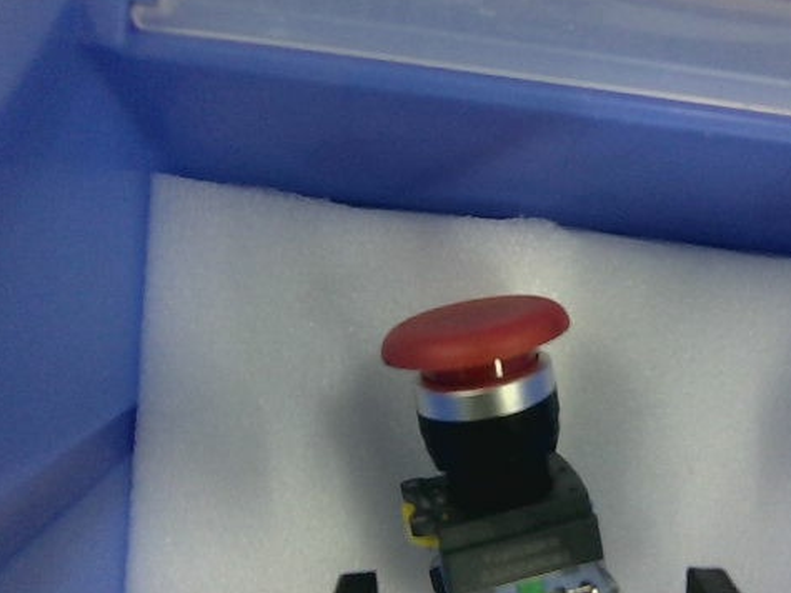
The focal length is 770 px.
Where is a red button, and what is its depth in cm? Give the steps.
Location: (467, 340)
Edges: (381, 352), (565, 330)
Size in the image = √((565 - 381)² + (352 - 330)²) = 185 px
Physical size ≈ 3.8 cm
Distance from the camera = focal length · physical size / size in the image = 770 · 3.8 / 185 = 15.8 cm
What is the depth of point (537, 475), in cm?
15.7
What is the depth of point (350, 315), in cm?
17.9
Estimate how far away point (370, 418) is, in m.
0.18
